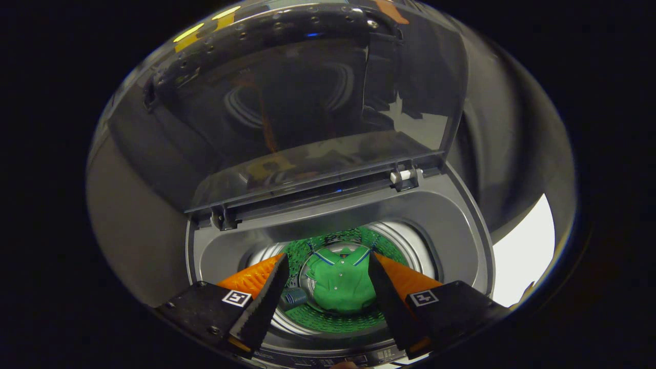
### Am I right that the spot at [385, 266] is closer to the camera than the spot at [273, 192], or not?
Yes.

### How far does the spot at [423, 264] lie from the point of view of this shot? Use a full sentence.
Along the camera's viewing axis, the spot at [423, 264] is 7.3 inches out.

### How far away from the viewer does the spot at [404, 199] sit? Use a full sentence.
Along the camera's viewing axis, the spot at [404, 199] is 8.0 inches out.

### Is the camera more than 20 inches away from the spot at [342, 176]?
No.

